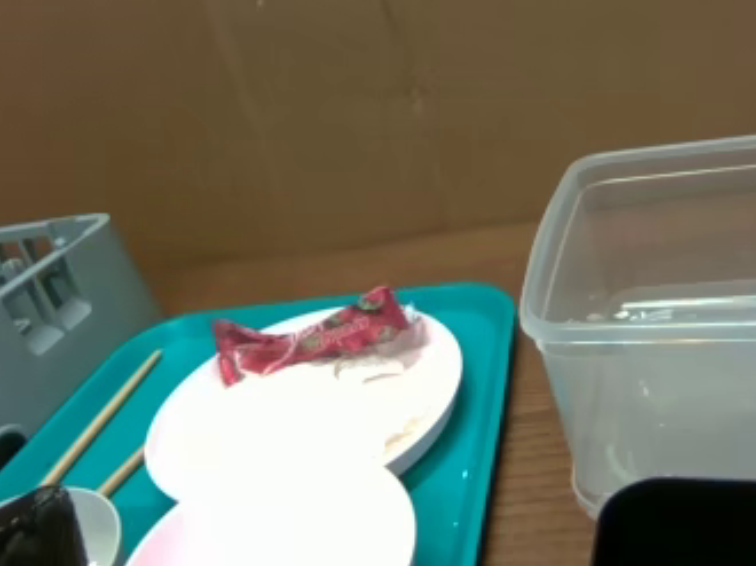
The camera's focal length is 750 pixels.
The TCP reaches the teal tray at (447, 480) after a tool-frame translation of 6 mm right, 182 mm down and 217 mm forward.
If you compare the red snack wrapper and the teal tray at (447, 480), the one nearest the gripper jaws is the teal tray.
